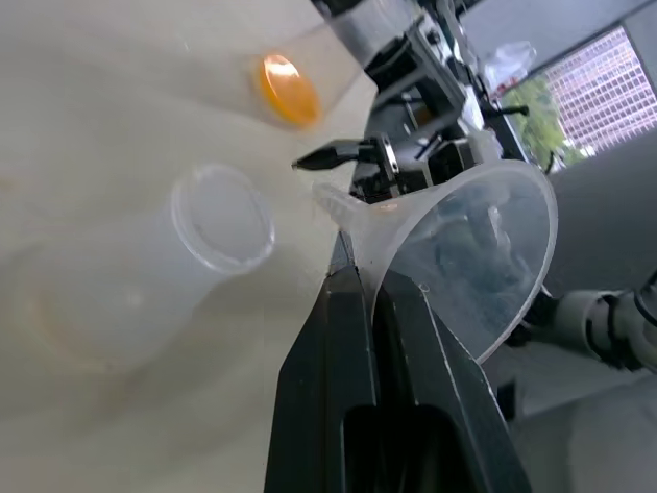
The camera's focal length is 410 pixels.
> From the camera's point of view, is pixel column 416, row 219 or pixel column 583, row 316 farther away?
pixel column 583, row 316
> From where this photo was taken, how far away is pixel column 440, row 338? Report lengths in centimetres. No need to be exact. Leave out the unit.
7
> Given pixel column 360, row 326 and pixel column 626, row 309, return the one farther from the camera.
pixel column 626, row 309
> Compared with pixel column 422, row 333, is pixel column 253, row 124 closer to the camera?
no
> distance pixel column 583, row 316 and pixel column 422, row 333
Report lengths in centimetres. No need to be exact. Leave out the unit.
36
